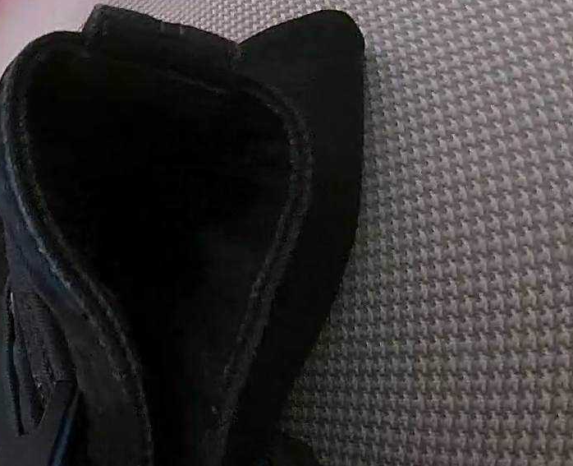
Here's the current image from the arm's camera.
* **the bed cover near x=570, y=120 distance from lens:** 7.9 centimeters
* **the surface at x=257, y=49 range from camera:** 12.2 centimeters
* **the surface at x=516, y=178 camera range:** 8.6 centimeters
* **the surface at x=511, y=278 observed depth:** 8.4 centimeters
